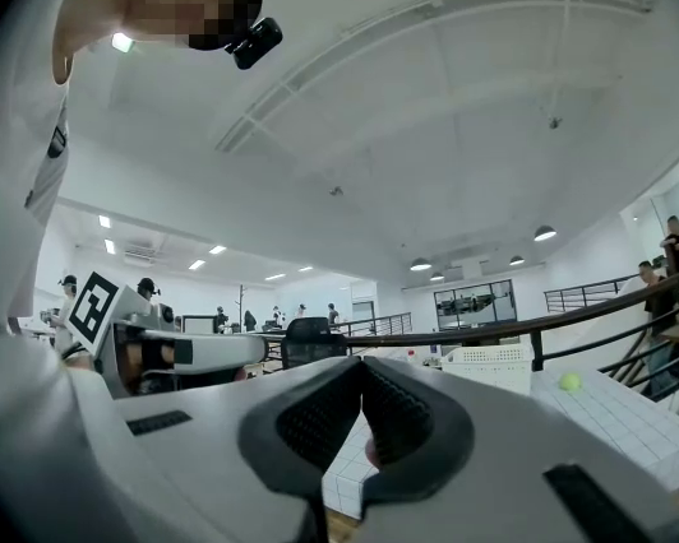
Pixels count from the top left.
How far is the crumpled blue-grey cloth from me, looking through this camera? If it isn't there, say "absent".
absent
Find the white basket and give the pixel. If it isn't there, say "absent".
x=488, y=370
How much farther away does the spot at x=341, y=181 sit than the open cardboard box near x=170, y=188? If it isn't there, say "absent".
absent
What distance is the spot at x=531, y=255 from the camera at?
4.47 metres
